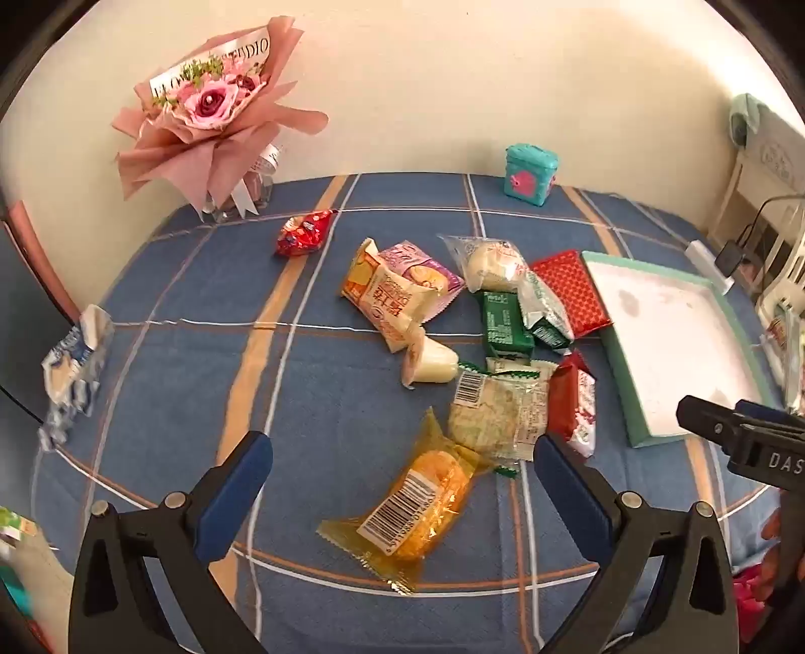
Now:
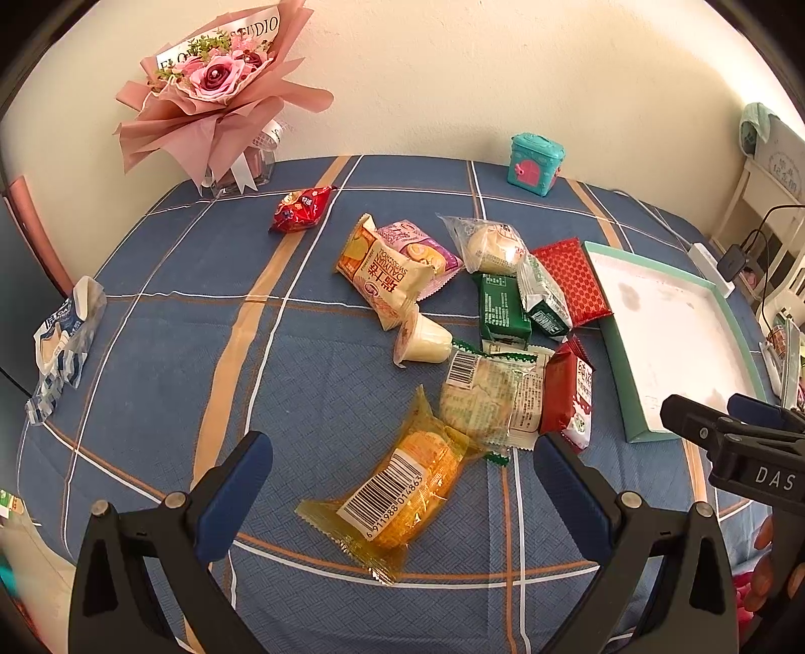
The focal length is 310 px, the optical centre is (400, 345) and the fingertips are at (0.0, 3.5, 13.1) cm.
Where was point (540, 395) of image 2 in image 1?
[545, 409]
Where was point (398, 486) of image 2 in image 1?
[413, 504]
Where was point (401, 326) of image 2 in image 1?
[408, 349]
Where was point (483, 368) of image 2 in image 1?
[488, 387]
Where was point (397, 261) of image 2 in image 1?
[401, 286]
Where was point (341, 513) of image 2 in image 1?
[361, 531]
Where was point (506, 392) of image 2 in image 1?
[511, 409]
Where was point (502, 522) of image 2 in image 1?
[513, 532]
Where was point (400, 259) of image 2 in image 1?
[404, 283]
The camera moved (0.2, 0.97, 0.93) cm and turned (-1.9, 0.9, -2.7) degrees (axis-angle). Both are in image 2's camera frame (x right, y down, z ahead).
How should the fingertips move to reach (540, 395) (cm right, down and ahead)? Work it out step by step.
Match in image 1: (545, 409)
Lens distortion: small
Corrected for the turn = (545, 409) rotated by (1.9, -0.9, 2.7) degrees = (535, 404)
Shift in y = 404 - 395 = 9 px, too small to triangulate
Depth by eye ≈ 20.9 cm
Right of the camera ≈ 10.3 cm
Down from the camera ≈ 3.7 cm
Offset = (right, down, depth) - fingertips = (10.3, 3.7, 20.9) - (0.0, 3.5, 13.1) = (10.3, 0.2, 7.8) cm
Is that point where the fingertips would close? no
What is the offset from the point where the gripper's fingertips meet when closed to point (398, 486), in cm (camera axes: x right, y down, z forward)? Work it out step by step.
Match in image 1: (413, 504)
Lens distortion: small
Corrected for the turn = (413, 504) rotated by (1.9, -0.9, 2.7) degrees = (401, 491)
Shift in y = 491 - 486 = 5 px, too small to triangulate
Depth by eye ≈ 14.8 cm
Right of the camera ≈ -0.1 cm
Down from the camera ≈ 7.2 cm
Offset = (right, down, depth) - fingertips = (-0.1, 7.2, 14.8) - (0.0, 3.5, 13.1) = (-0.1, 3.7, 1.7) cm
Is that point where the fingertips would close? no
